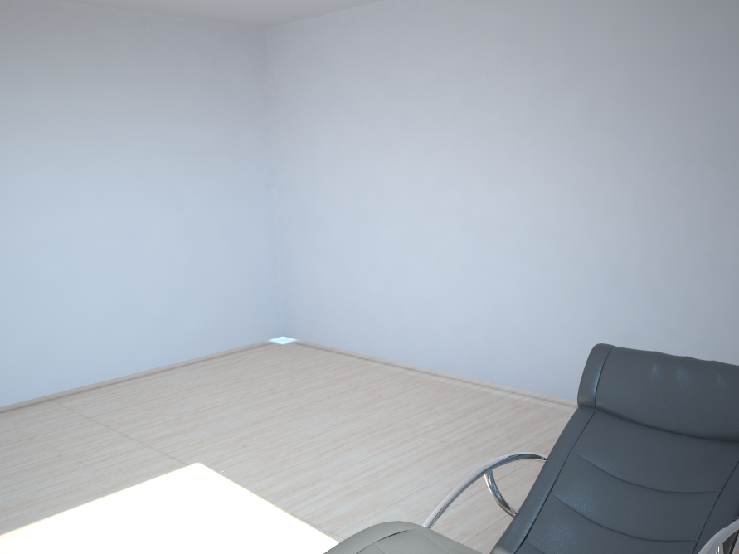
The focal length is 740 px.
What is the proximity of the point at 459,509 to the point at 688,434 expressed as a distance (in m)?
1.34

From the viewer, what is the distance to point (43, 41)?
531cm

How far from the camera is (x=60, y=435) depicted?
4.80 m

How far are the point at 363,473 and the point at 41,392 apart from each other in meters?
2.83

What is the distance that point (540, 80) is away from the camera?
4.93m

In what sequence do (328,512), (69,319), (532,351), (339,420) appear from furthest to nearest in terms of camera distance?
(69,319) > (532,351) > (339,420) > (328,512)

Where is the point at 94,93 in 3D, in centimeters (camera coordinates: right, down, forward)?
(-211, -140, 562)

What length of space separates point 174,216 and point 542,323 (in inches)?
124

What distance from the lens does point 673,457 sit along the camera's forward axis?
2.62m

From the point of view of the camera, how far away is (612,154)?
4661 mm

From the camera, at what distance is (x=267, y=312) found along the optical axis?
23.1 feet

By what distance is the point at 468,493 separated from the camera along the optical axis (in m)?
3.82

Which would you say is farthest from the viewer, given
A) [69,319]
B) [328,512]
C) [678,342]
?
[69,319]

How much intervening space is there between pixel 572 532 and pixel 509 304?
2.91 meters

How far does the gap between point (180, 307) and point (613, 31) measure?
4.01 meters

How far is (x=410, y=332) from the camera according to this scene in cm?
604

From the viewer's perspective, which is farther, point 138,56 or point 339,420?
point 138,56

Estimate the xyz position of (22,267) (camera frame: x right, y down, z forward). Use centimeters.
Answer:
(-253, -7, 534)

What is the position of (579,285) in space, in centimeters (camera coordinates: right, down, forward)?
(140, 6, 494)

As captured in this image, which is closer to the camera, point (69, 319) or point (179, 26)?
point (69, 319)

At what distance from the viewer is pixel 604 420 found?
2.86 m

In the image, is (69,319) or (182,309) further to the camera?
(182,309)

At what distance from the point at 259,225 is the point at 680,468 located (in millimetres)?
4940
